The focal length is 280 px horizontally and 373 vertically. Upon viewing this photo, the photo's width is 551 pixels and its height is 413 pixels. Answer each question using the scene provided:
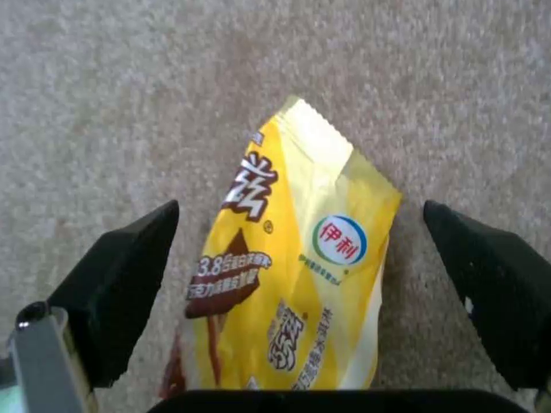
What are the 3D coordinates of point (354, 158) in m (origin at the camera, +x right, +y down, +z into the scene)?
(0.030, -0.014, 0.105)

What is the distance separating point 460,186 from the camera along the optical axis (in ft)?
0.418

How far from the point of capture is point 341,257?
0.107m

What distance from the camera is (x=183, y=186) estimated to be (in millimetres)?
149

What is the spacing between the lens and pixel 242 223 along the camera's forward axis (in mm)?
113

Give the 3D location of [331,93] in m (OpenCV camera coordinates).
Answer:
(0.028, -0.043, 0.141)

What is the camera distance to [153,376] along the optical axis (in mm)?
141

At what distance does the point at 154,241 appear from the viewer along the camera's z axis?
9.7 centimetres

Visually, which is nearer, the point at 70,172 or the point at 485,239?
the point at 485,239

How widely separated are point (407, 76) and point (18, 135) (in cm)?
22.7

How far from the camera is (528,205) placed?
0.401 ft

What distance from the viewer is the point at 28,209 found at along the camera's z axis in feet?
0.534

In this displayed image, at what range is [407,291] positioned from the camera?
12.7cm

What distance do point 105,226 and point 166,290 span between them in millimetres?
46

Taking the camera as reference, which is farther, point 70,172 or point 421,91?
point 70,172

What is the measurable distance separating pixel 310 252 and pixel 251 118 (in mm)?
67

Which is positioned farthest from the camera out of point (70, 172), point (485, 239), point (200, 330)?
point (70, 172)

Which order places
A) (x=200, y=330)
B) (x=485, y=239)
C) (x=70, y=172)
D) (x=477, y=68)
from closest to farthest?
1. (x=485, y=239)
2. (x=200, y=330)
3. (x=477, y=68)
4. (x=70, y=172)

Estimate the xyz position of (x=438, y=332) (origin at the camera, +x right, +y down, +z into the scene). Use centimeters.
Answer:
(7.2, 4.2, 12.3)

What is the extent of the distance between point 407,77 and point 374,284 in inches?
3.17

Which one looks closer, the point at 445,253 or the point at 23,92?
the point at 445,253

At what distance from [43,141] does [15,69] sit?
4.4 centimetres

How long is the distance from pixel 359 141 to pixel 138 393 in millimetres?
147
